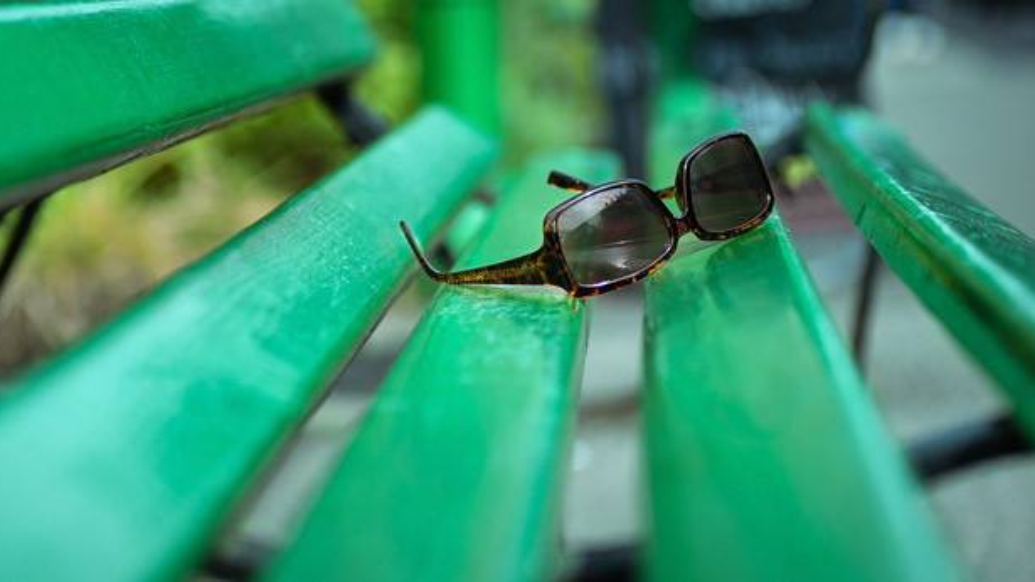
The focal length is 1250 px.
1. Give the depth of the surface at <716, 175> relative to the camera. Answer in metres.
0.555 m
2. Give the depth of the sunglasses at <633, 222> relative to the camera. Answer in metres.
0.520 m
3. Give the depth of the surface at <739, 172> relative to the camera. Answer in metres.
0.560 m
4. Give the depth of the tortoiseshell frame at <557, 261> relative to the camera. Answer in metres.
0.492 m
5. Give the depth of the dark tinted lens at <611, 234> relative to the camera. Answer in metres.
0.509 m
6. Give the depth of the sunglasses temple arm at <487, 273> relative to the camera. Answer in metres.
0.517 m
